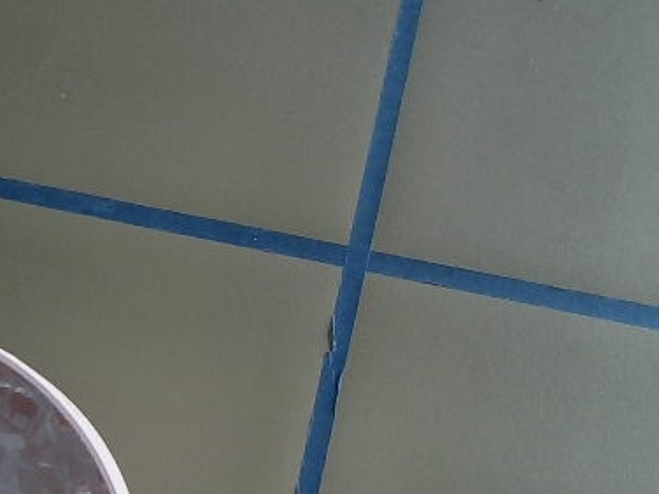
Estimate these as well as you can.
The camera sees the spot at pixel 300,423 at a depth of 14 in.
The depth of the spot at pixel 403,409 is 14 in.
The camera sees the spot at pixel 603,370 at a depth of 14 in.
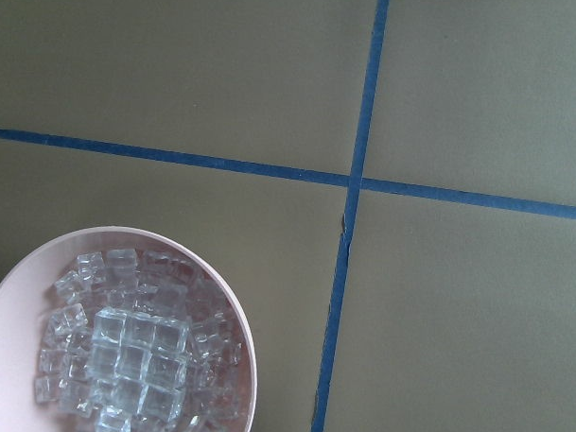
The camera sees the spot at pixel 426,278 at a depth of 15 in.
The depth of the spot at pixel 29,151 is 16 in.
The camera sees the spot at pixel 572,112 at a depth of 14 in.
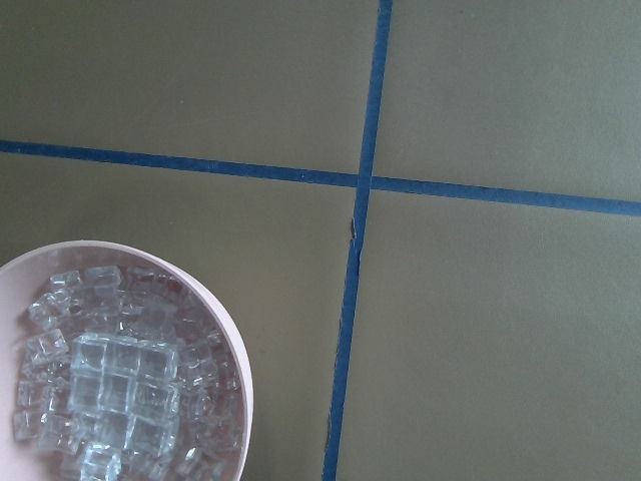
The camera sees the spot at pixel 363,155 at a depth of 14 in.
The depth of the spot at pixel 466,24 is 14 in.
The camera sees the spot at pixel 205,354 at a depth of 12 in.
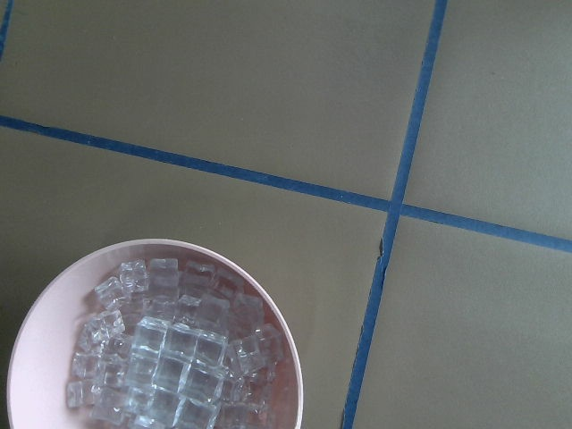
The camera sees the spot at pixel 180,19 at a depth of 15 in.
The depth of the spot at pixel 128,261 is 13 in.
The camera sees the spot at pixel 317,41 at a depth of 15 in.
